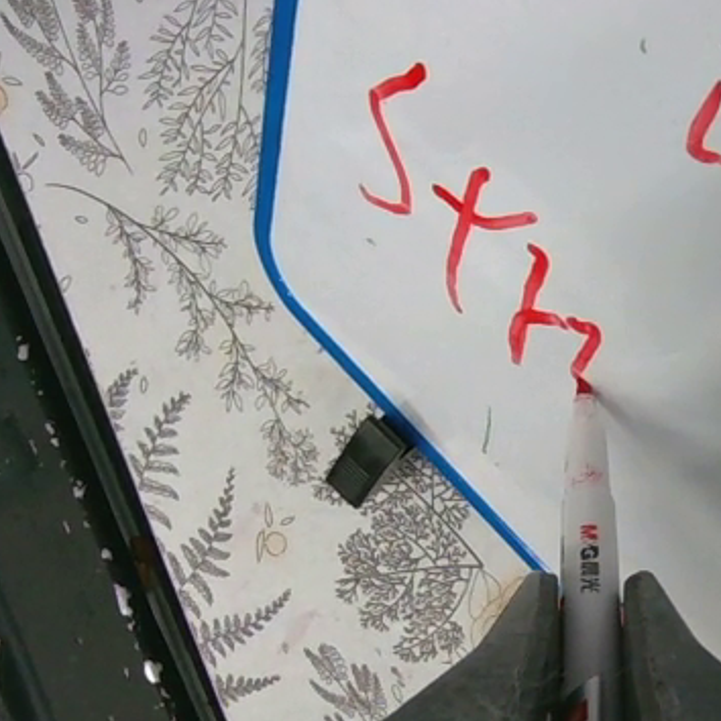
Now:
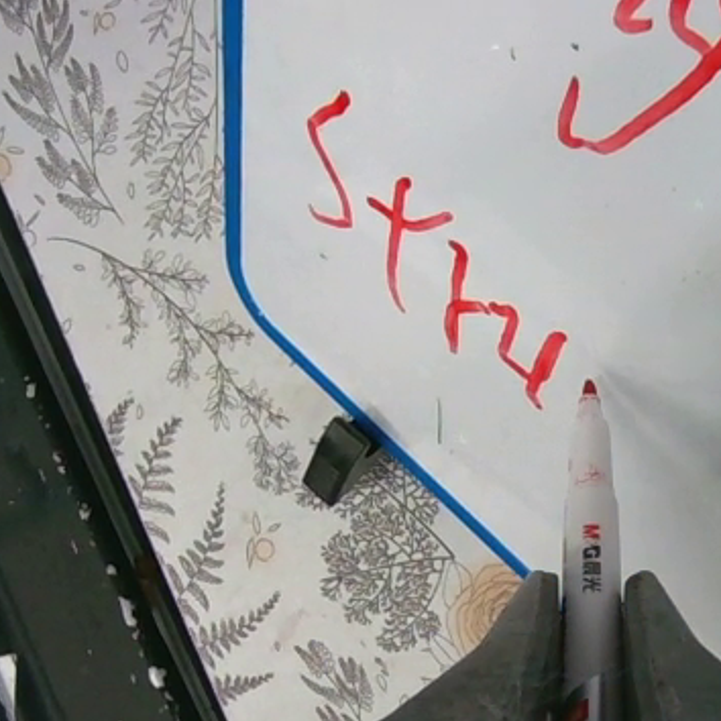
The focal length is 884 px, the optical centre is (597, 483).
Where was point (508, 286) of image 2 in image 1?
[593, 302]
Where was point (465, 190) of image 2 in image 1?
[556, 191]
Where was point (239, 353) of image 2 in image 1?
[257, 328]
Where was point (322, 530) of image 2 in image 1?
[340, 527]
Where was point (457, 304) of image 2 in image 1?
[527, 313]
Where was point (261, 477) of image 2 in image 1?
[275, 465]
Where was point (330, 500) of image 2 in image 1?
[356, 499]
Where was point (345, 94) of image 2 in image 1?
[421, 67]
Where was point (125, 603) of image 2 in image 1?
[120, 591]
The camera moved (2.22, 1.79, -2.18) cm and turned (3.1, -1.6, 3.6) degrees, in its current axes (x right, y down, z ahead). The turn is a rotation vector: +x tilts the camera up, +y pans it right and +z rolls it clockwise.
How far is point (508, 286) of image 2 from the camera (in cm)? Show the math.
Match in image 1: (593, 302)
Lens distortion: small
With the camera's turn undone = (593, 302) rotated by (-3.1, 1.6, -3.6) degrees = (608, 351)
Disparity in x = 608 - 508 = 100 px
Pixels from centre = 608 - 597 = 11 px
Depth = (focal length × move right - pixels from centre × move ahead) / disparity = (884 × 2.22 - 11 × (-2.18)) / 100 = (1962.48 - (-23.98)) / 100 = 1986.46 / 100 = 19.9 cm
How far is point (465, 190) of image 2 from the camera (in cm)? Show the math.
Match in image 1: (556, 191)
Lens distortion: small
With the camera's turn undone = (556, 191) rotated by (-3.1, 1.6, -3.6) degrees = (565, 246)
Disparity in x = 565 - 465 = 100 px
Pixels from centre = 565 - 597 = -32 px
Depth = (focal length × move right - pixels from centre × move ahead) / disparity = (884 × 2.22 - (-32) × (-2.18)) / 100 = (1962.48 - 69.76) / 100 = 1892.72 / 100 = 18.9 cm
